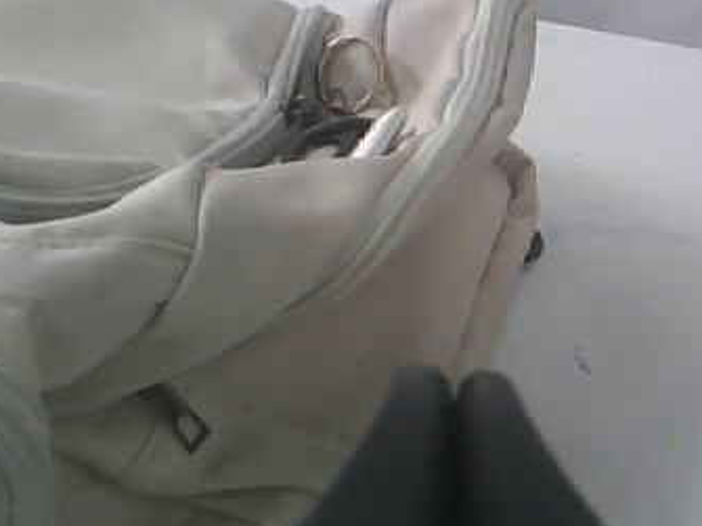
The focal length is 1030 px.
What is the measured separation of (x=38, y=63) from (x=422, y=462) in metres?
0.32

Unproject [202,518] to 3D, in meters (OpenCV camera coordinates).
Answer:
(-0.047, 0.082, 0.349)

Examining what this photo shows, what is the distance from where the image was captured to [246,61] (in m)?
0.38

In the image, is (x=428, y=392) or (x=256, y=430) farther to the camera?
(x=256, y=430)

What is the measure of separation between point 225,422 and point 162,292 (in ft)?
0.32

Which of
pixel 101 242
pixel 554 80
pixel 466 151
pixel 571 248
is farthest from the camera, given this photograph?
pixel 554 80

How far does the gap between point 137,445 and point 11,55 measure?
0.15 metres

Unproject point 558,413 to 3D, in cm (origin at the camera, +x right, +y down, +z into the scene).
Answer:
(8.0, 5.8, 40.0)

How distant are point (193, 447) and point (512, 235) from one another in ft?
0.64

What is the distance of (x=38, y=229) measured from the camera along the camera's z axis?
253 mm

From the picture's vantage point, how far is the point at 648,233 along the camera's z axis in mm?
508

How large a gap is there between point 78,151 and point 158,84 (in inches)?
2.50

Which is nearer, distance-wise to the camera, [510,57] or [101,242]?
[101,242]

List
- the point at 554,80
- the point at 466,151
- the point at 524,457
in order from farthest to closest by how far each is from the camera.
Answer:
the point at 554,80
the point at 466,151
the point at 524,457

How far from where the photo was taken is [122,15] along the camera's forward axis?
393 millimetres

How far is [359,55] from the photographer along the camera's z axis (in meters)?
0.39

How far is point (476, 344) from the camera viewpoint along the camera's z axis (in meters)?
0.42

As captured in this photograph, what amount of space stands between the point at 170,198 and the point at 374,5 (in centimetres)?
16.7

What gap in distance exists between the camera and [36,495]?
9.97 inches

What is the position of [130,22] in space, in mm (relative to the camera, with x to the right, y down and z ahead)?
(-82, -91, 392)

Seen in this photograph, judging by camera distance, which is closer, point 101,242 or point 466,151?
point 101,242

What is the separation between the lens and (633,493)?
14.43 inches

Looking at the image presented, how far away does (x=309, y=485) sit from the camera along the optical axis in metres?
0.35
